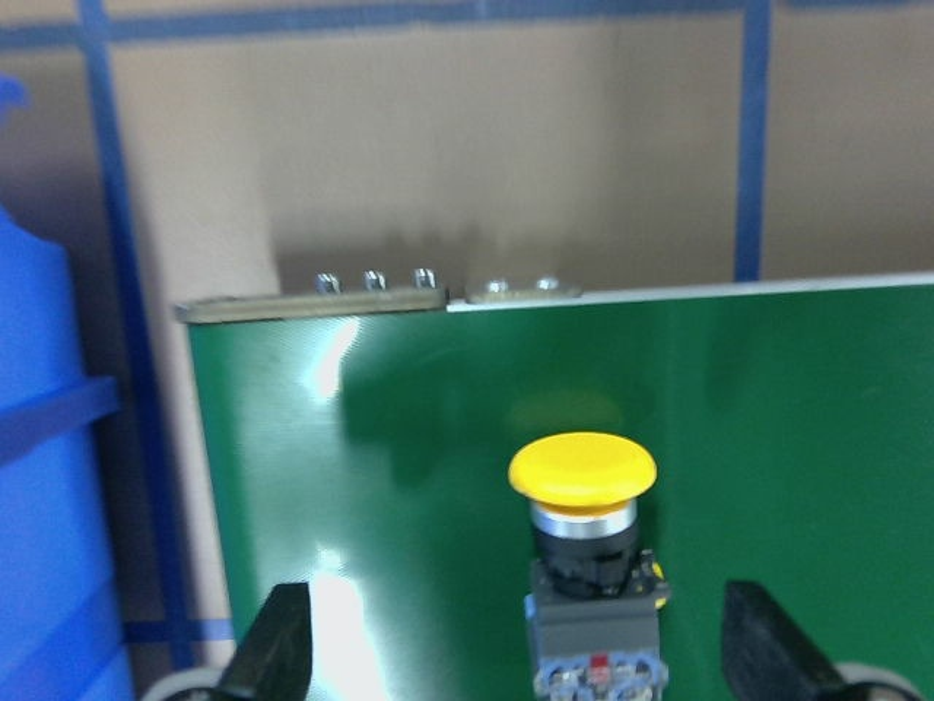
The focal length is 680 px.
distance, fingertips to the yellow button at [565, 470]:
42 millimeters
